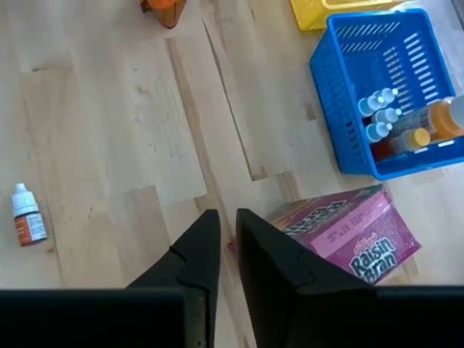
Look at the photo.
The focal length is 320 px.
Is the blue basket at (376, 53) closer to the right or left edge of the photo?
right
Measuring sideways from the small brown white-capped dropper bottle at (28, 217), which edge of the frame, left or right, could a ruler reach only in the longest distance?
right
